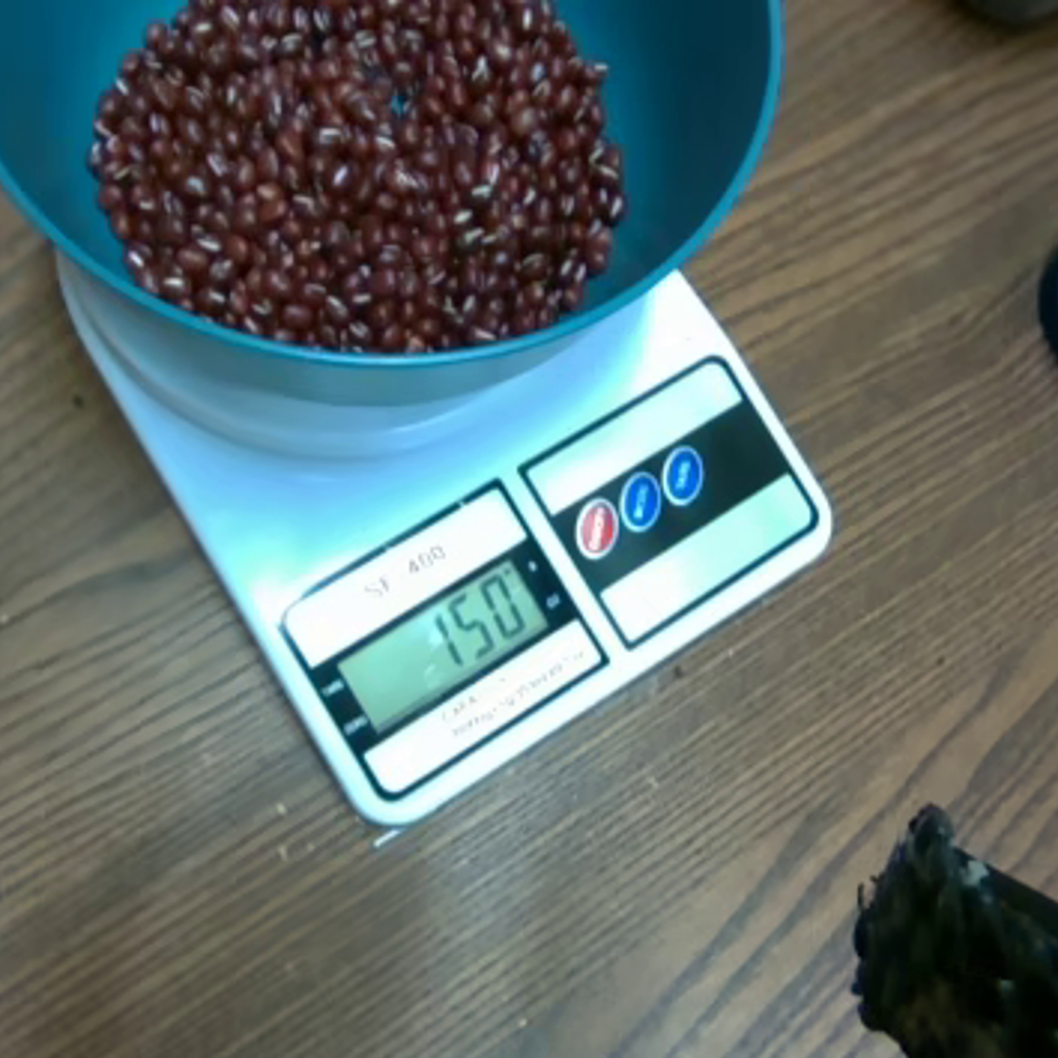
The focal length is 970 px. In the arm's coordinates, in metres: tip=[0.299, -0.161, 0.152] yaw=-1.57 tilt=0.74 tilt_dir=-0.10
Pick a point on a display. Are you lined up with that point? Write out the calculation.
Display: pixel (482, 617)
Where the gripper would land if lowered straight down: (369, 845)
Offset right in the picture: about 0.027 m
Offset up in the picture: about 0.056 m
Picture right, in the arm's axes = (cos(yaw), sin(yaw)) = (cos(-1.57), sin(-1.57)) = (0.001, -1.000)
Picture up, in the arm's axes = (-sin(yaw), cos(yaw)) = (1.000, 0.001)
Move = offset right * picture right + offset up * picture up = 0.027 * (0.001, -1.000) + 0.056 * (1.000, 0.001) = (0.056, -0.027) m
Goal = tip + move = (0.299, -0.161) + (0.056, -0.027) = (0.355, -0.188) m
Length of the move = sqrt(0.056^2 + (-0.027)^2) = 0.062 m
Lined up (within 0.02 m)? 0.062 >= 0.02, so no
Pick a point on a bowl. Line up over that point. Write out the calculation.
Bowl: pixel (31, 49)
Where the gripper would land if lowered straight down: (369, 845)
Offset right in the picture: about -0.080 m
Offset up in the picture: about 0.166 m
Picture right, in the arm's axes = (cos(yaw), sin(yaw)) = (cos(-1.57), sin(-1.57)) = (0.001, -1.000)
Picture up, in the arm's axes = (-sin(yaw), cos(yaw)) = (1.000, 0.001)
Move = offset right * picture right + offset up * picture up = -0.080 * (0.001, -1.000) + 0.166 * (1.000, 0.001) = (0.166, 0.080) m
Goal = tip + move = (0.299, -0.161) + (0.166, 0.080) = (0.465, -0.081) m
Length of the move = sqrt(0.166^2 + 0.080^2) = 0.184 m
Lined up already (within 0.02 m)? 0.184 >= 0.02, so no
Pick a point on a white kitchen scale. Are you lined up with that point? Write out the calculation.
White kitchen scale: pixel (476, 551)
Where the gripper would land if lowered straight down: (369, 845)
Offset right in the picture: about 0.025 m
Offset up in the picture: about 0.073 m
Picture right, in the arm's axes = (cos(yaw), sin(yaw)) = (cos(-1.57), sin(-1.57)) = (0.001, -1.000)
Picture up, in the arm's axes = (-sin(yaw), cos(yaw)) = (1.000, 0.001)
Move = offset right * picture right + offset up * picture up = 0.025 * (0.001, -1.000) + 0.073 * (1.000, 0.001) = (0.073, -0.025) m
Goal = tip + move = (0.299, -0.161) + (0.073, -0.025) = (0.372, -0.186) m
Length of the move = sqrt(0.073^2 + (-0.025)^2) = 0.077 m
Lined up (within 0.02 m)? 0.077 >= 0.02, so no
